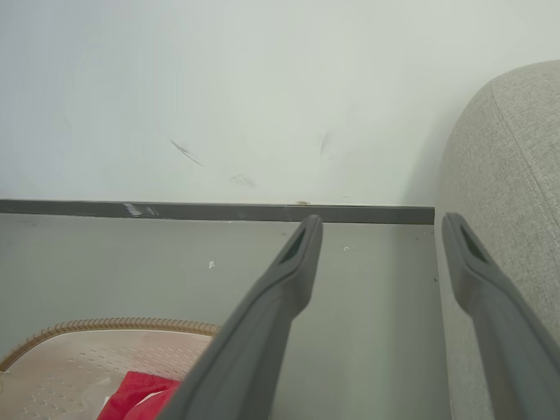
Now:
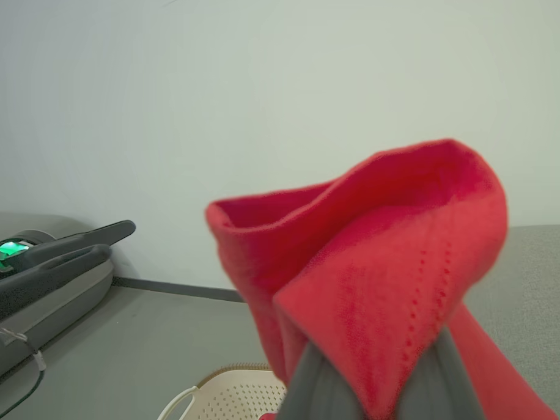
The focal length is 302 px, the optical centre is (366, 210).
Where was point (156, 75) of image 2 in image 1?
out of view
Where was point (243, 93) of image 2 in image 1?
out of view
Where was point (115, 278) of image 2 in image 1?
out of view
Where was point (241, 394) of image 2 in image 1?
[95, 361]
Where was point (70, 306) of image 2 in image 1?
out of view
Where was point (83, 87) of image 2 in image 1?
out of view
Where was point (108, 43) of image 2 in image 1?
out of view
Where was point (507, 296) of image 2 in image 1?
out of view
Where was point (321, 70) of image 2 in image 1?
out of view
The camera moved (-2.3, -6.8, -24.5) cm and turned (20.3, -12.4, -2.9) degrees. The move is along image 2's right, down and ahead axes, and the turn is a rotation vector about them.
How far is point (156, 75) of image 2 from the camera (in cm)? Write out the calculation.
Same point in image 1: out of view, so can't triangulate
Estimated depth ≈ 67.3 cm
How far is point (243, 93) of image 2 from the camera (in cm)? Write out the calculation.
Same point in image 1: out of view, so can't triangulate
Estimated depth ≈ 64.2 cm
